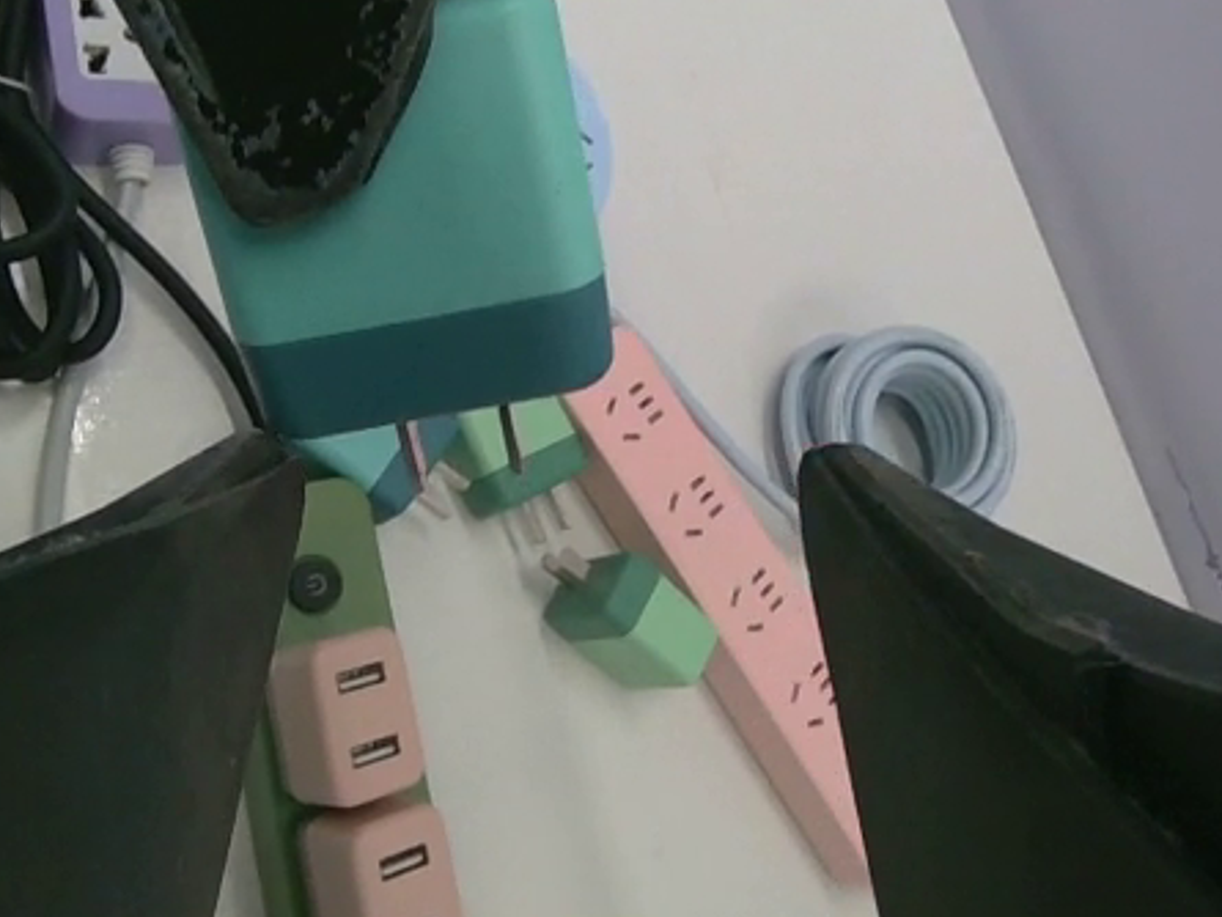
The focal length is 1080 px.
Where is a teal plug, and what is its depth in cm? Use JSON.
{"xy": [616, 608], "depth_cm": 35.4}
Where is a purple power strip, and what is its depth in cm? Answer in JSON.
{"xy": [111, 100], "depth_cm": 33.2}
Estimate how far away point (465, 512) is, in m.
0.381
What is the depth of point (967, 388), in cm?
46.5
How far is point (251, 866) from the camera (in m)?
0.311
